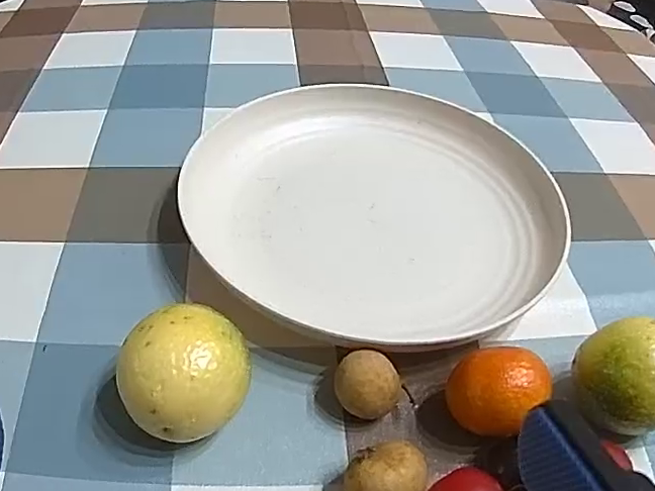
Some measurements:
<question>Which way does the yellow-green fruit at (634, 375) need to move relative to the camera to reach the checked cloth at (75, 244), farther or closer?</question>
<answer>farther</answer>
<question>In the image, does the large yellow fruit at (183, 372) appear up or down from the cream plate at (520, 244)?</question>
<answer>down</answer>
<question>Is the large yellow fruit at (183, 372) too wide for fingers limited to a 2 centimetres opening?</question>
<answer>Yes</answer>
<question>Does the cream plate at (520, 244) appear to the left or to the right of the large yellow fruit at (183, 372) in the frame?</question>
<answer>right</answer>
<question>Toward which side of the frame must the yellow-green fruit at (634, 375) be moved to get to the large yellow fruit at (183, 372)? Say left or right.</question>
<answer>left</answer>
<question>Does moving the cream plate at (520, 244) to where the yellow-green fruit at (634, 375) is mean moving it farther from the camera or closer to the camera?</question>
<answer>closer</answer>
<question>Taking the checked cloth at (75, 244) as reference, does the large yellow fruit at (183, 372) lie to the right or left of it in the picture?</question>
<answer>right</answer>
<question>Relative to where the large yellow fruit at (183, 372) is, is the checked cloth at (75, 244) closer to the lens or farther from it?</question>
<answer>farther</answer>
